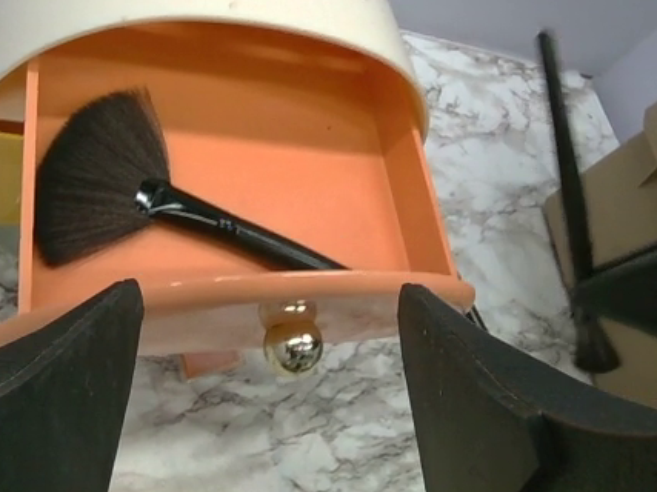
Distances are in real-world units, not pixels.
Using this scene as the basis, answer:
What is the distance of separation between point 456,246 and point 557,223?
144 mm

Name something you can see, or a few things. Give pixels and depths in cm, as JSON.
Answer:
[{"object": "black fan brush", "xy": [99, 191], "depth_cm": 23.3}, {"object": "orange plastic drawer", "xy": [322, 152], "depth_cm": 31.3}]

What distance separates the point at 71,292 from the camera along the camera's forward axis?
22.4 centimetres

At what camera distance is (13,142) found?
0.785 ft

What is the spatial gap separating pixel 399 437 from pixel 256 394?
0.405 ft

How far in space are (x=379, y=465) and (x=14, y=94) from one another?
1.180 feet

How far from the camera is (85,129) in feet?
0.773

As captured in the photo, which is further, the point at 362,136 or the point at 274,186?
the point at 362,136

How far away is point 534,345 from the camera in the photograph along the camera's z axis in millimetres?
597

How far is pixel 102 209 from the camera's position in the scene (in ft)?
0.762

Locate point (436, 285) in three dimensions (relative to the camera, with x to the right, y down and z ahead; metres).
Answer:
(0.039, 0.014, 0.225)

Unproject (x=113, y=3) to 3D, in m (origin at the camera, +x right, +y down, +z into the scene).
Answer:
(-0.078, -0.087, 0.209)

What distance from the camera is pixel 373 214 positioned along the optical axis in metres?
0.316

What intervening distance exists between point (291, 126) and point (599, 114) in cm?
69.2

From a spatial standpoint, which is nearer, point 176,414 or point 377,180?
point 377,180

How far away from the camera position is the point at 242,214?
0.273m

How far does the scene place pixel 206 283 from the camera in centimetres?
18.6

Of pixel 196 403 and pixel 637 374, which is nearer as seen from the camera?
pixel 196 403
